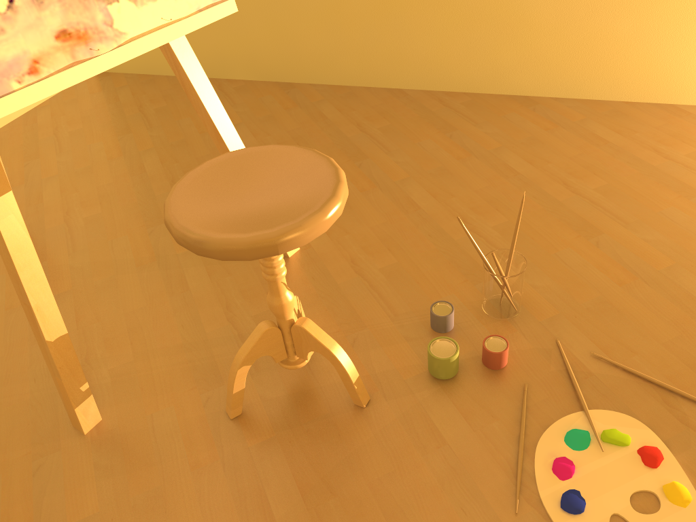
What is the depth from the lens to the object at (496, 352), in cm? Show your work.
Edge pixels: (495, 335), (495, 369)
Actual size parallel to the image plane ≈ 8.2 cm
Size in the image = 369 - 335 = 34 px
Focal length ≈ 600 px
Distance = focal length × actual size / size in the image = 600 × 8.2 / 34 = 144.7 cm
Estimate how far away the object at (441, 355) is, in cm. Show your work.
Edge pixels: (443, 336), (443, 379)
Actual size parallel to the image plane ≈ 10.1 cm
Size in the image = 379 - 336 = 43 px
Distance = focal length × actual size / size in the image = 600 × 10.1 / 43 = 140.9 cm
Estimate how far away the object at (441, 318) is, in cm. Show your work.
Edge pixels: (441, 300), (441, 332)
Actual size parallel to the image plane ≈ 8.3 cm
Size in the image = 332 - 300 = 32 px
Distance = focal length × actual size / size in the image = 600 × 8.3 / 32 = 155.6 cm
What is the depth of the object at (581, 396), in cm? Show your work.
Edge pixels: (556, 339), (603, 449)
Actual size parallel to the image plane ≈ 26.8 cm
Size in the image = √((603 - 556)² + (449 - 339)²) = 120 px
Distance = focal length × actual size / size in the image = 600 × 26.8 / 120 = 134.0 cm
